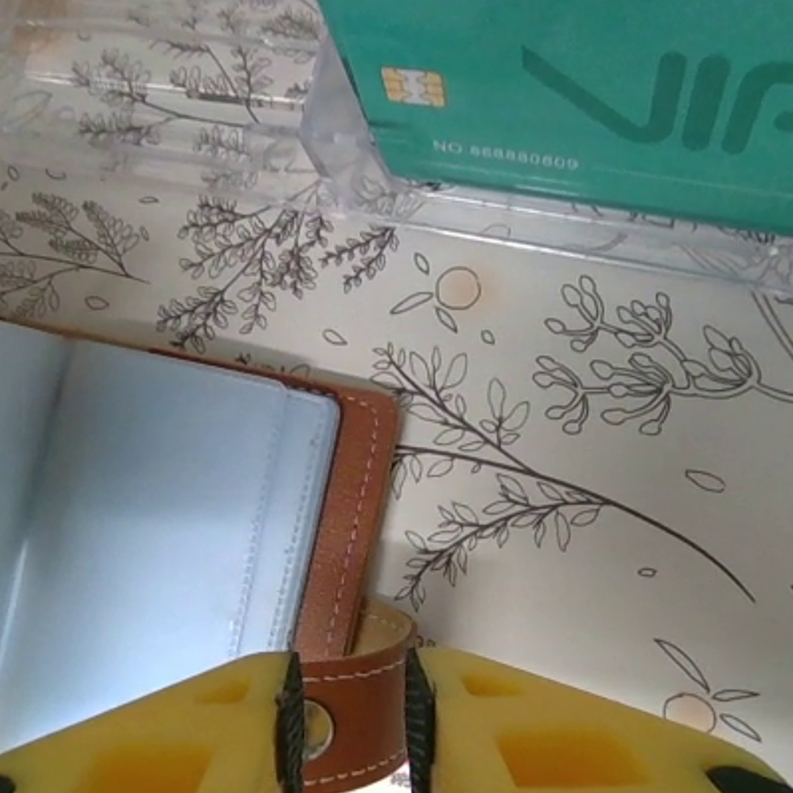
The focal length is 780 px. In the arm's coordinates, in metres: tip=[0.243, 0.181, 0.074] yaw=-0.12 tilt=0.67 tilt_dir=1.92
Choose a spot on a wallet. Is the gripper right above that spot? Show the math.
Wallet: at (203, 511)
Spot straight below the gripper: (459, 613)
Offset right in the image ~ -0.051 m
Offset up in the image ~ 0.021 m
Image right, in the arm's axes = (cos(yaw), sin(yaw)) = (cos(-0.12), sin(-0.12)) = (0.993, -0.120)
Image up, in the arm's axes = (-sin(yaw), cos(yaw)) = (0.120, 0.993)
Move = offset right * image right + offset up * image up = -0.051 * (0.993, -0.120) + 0.021 * (0.120, 0.993) = (-0.048, 0.027) m
Goal = tip + move = (0.243, 0.181) + (-0.048, 0.027) = (0.195, 0.208) m
Length of the move = sqrt((-0.048)**2 + 0.027**2) = 0.055 m
Lined up (within 0.02 m)? 0.055 >= 0.02, so no
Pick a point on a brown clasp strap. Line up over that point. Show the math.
Brown clasp strap: at (344, 714)
Spot straight below the gripper: (459, 613)
Offset right in the image ~ -0.014 m
Offset up in the image ~ -0.012 m
Image right, in the arm's axes = (cos(yaw), sin(yaw)) = (cos(-0.12), sin(-0.12)) = (0.993, -0.120)
Image up, in the arm's axes = (-sin(yaw), cos(yaw)) = (0.120, 0.993)
Move = offset right * image right + offset up * image up = -0.014 * (0.993, -0.120) + (-0.012) * (0.120, 0.993) = (-0.015, -0.010) m
Goal = tip + move = (0.243, 0.181) + (-0.015, -0.010) = (0.228, 0.171) m
Length of the move = sqrt((-0.015)**2 + (-0.010)**2) = 0.018 m
Lined up before moving (within 0.02 m)? 0.018 < 0.02, so yes
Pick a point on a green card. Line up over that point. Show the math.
Green card: at (638, 80)
Spot straight below the gripper: (459, 613)
Offset right in the image ~ 0.037 m
Offset up in the image ~ 0.084 m
Image right, in the arm's axes = (cos(yaw), sin(yaw)) = (cos(-0.12), sin(-0.12)) = (0.993, -0.120)
Image up, in the arm's axes = (-sin(yaw), cos(yaw)) = (0.120, 0.993)
Move = offset right * image right + offset up * image up = 0.037 * (0.993, -0.120) + 0.084 * (0.120, 0.993) = (0.047, 0.079) m
Goal = tip + move = (0.243, 0.181) + (0.047, 0.079) = (0.290, 0.260) m
Length of the move = sqrt(0.047**2 + 0.079**2) = 0.092 m
Lined up before moving (within 0.02 m)? 0.092 >= 0.02, so no
